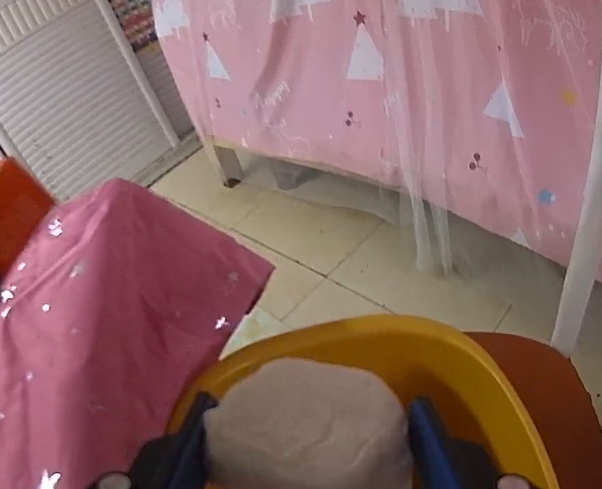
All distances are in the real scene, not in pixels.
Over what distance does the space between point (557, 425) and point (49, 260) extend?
47.5cm

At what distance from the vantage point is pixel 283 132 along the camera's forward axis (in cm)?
125.9

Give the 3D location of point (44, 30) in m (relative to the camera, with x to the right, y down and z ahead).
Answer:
(-1.152, -1.018, 1.477)

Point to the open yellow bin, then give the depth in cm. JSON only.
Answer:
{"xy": [500, 385], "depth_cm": 21.2}

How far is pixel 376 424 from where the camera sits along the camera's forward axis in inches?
3.76

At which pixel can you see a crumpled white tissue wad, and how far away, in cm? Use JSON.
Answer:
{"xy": [310, 439], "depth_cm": 9.1}

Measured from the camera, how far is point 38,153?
65.82 inches

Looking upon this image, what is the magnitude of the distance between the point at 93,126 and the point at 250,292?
189.7 cm

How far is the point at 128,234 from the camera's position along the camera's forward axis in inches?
10.08

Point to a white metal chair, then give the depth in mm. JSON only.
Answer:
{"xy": [594, 205], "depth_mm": 310}

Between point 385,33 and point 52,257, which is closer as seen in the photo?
point 52,257

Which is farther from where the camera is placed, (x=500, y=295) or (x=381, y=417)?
(x=500, y=295)

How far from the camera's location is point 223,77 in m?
1.322

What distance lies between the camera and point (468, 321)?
3.179 ft

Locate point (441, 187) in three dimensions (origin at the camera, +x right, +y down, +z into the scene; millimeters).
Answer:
(314, -133, 911)

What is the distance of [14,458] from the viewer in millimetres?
132

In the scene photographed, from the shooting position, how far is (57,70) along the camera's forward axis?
160.2 centimetres

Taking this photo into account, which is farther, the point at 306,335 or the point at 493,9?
the point at 493,9

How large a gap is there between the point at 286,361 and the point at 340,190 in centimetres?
136.9

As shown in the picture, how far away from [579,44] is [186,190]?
5.528ft
